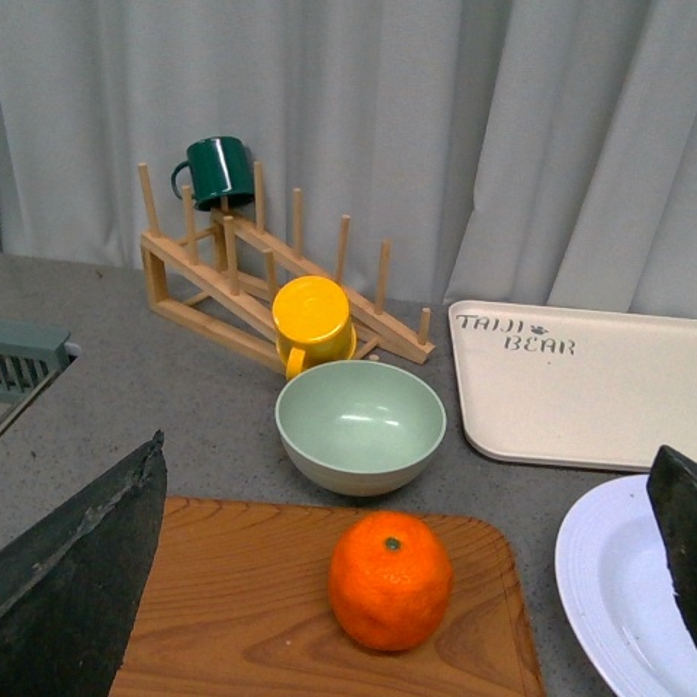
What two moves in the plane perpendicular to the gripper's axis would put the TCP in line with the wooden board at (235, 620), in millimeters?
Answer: left by 82 millimeters; down by 259 millimeters
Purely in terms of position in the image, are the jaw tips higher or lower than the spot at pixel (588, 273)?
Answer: lower
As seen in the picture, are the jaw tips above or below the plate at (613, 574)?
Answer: above
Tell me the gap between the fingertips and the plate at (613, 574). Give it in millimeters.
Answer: approx. 374 millimeters
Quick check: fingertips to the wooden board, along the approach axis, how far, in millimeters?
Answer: approx. 153 millimeters
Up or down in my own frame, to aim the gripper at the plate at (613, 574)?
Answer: down
